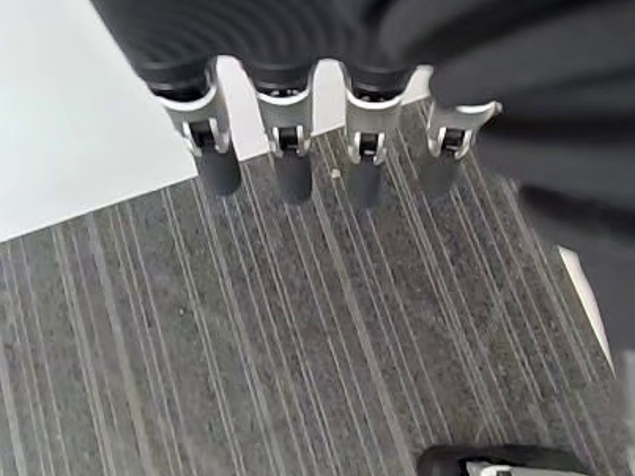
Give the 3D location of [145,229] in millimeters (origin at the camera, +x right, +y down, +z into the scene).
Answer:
(-230, -8, 700)

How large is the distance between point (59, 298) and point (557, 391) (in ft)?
2.139

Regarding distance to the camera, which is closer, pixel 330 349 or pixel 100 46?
pixel 100 46

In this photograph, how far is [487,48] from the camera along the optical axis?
61 mm

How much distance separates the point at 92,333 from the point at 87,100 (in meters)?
0.295

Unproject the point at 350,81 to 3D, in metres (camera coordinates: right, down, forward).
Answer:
(0.009, -0.042, 0.139)

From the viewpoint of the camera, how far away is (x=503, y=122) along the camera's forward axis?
0.240ft

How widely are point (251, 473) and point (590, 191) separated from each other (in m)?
0.607

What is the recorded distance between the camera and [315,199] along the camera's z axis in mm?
669

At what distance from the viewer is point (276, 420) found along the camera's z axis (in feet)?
1.960

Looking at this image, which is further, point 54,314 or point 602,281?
point 54,314

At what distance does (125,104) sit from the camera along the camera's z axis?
576 millimetres

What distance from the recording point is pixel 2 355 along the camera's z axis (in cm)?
67.9

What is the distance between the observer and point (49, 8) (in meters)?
0.447

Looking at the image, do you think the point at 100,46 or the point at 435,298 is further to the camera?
the point at 435,298

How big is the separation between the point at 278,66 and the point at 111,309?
649 mm

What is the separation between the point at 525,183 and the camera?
0.077m
